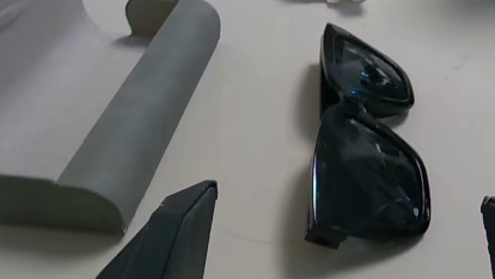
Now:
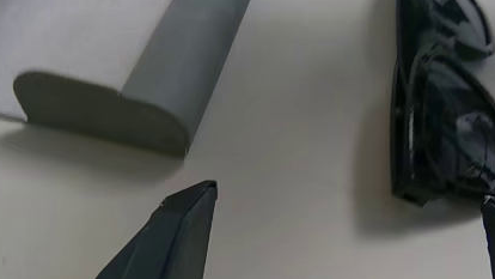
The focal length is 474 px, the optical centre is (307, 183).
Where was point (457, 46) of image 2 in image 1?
[374, 105]
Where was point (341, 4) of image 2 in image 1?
[274, 87]
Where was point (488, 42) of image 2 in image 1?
[406, 96]
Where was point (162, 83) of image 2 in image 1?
[94, 171]
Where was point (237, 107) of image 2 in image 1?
[175, 185]
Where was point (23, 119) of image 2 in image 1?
out of view
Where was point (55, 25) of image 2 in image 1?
[21, 140]
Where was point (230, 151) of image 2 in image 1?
hidden
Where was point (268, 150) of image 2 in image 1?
hidden
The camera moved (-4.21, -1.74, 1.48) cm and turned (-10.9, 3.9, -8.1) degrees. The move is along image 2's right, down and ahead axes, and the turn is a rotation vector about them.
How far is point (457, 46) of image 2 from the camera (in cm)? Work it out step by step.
Same point in image 1: (374, 105)
Lens distortion: small
Without the rotation = (374, 105) rotated by (10.9, -3.9, 8.1) degrees = (361, 18)
Shift in x = 361 − 457 = -96 px
Pixels from centre = 361 − 307 = 54 px
Depth = (focal length × move right − pixels from centre × move ahead) ÷ shift = (474 × (-4.21) − 54 × 1.48) ÷ (-96) = (-1995.54 − 79.92) ÷ (-96) = -2075.46 ÷ (-96) = 21.6 cm
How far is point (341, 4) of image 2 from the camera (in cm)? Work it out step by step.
Same point in image 1: (274, 87)
Lens distortion: small
Without the rotation = (274, 87) rotated by (10.9, -3.9, 8.1) degrees = (260, -19)
Shift in x = 260 − 341 = -81 px
Pixels from centre = 260 − 307 = -47 px
Depth = (focal length × move right − pixels from centre × move ahead) ÷ shift = (474 × (-4.21) − (-47) × 1.48) ÷ (-81) = (-1995.54 − (-69.56)) ÷ (-81) = -1925.98 ÷ (-81) = 23.8 cm
